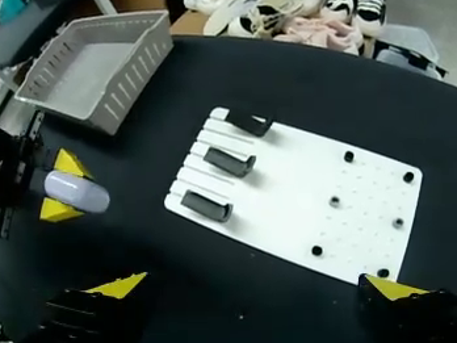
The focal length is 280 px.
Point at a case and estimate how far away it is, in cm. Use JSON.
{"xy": [76, 193], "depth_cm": 17.0}
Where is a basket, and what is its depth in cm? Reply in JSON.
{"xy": [95, 70], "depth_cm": 50.8}
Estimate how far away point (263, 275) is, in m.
0.30
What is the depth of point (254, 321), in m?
0.28
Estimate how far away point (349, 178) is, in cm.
31.9
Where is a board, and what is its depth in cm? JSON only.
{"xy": [284, 193], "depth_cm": 32.6}
